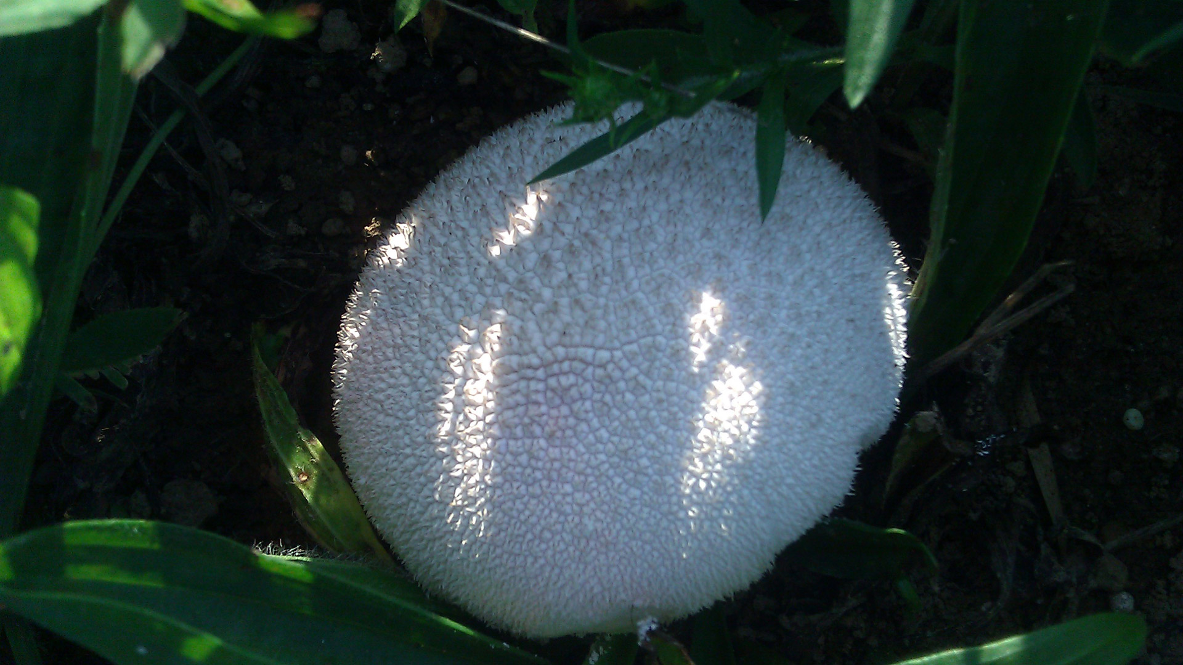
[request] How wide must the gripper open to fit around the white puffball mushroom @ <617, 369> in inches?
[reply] 3.9 inches
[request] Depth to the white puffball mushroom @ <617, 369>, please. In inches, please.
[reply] 7.1 inches
